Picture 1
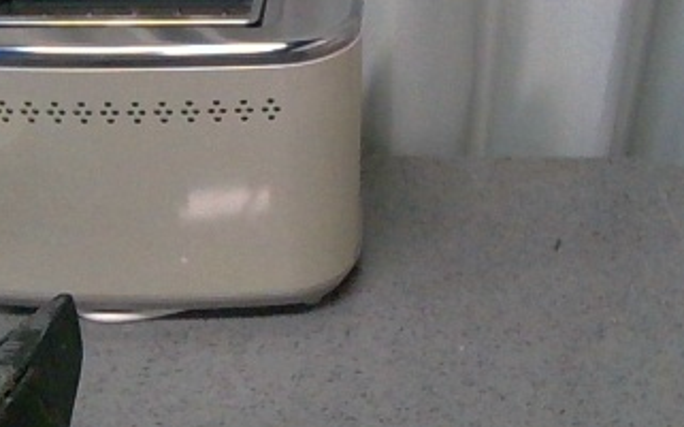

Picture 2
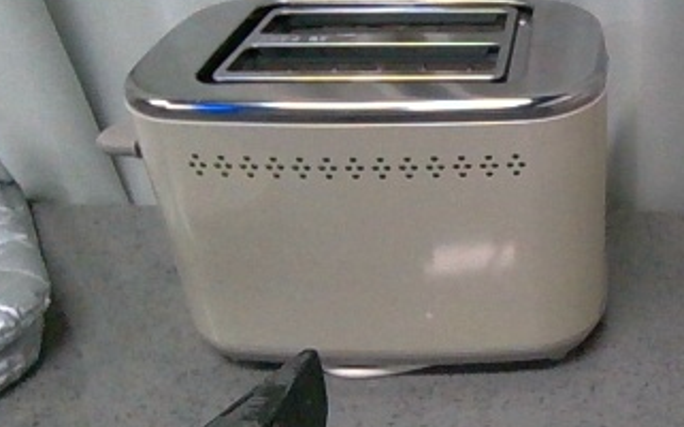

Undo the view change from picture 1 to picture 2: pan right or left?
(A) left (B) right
B
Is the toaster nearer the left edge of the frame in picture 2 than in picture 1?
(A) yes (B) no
B
